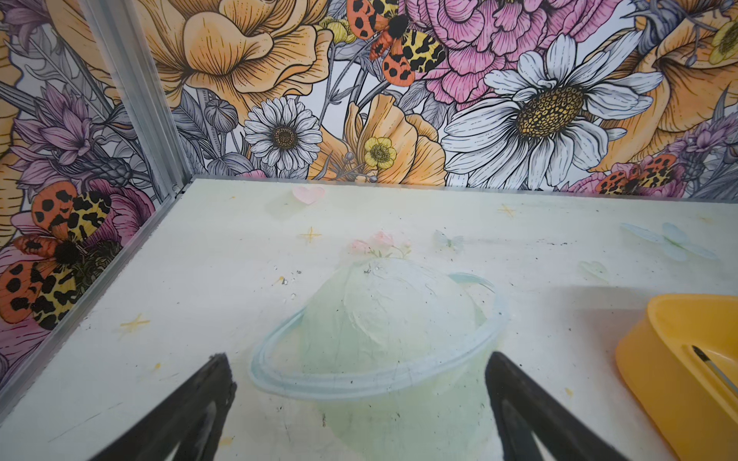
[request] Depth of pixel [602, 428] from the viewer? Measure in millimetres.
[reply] 216mm
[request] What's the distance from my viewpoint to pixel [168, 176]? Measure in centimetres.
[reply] 42.7cm
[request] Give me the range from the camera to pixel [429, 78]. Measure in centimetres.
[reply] 39.4cm
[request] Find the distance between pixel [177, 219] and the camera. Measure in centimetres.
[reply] 35.7cm
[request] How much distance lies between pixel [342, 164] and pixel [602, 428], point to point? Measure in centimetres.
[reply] 43.5cm
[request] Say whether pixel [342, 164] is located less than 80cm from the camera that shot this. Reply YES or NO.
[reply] YES
